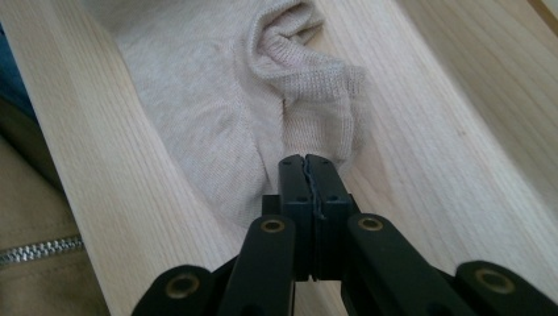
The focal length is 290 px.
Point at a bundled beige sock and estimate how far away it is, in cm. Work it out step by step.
Pixel: (253, 100)
Endpoints: (153, 119), (320, 24)
Size in pixels = √((320 - 153)² + (119 - 24)²) = 192 px
Actual size ≈ 8.5 cm
Depth = focal length × actual size / size in pixels = 290 × 8.5 / 192 = 12.8 cm
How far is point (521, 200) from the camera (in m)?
0.11
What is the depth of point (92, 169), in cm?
12.6
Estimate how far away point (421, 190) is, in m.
0.11
